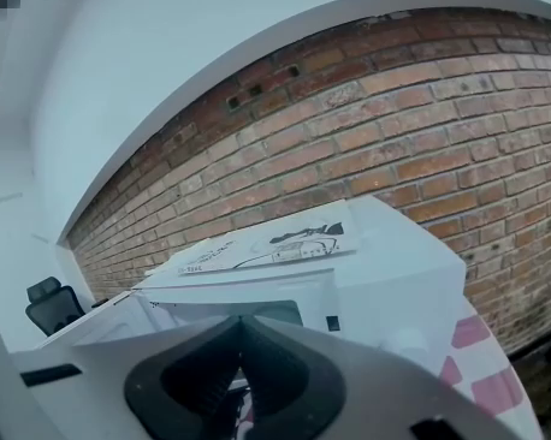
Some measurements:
- Camera distance of the point at (320, 201) (millimeters)? Answer in JSON.
- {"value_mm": 500}
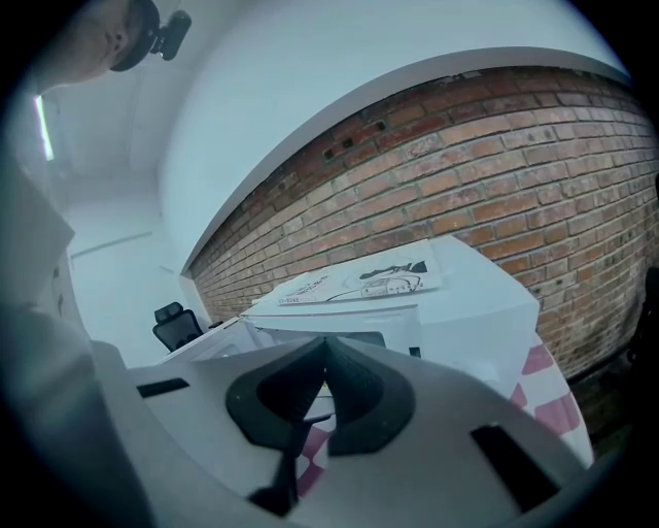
- Camera distance of the point at (216, 277) (millimeters)? Answer in JSON.
- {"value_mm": 1222}
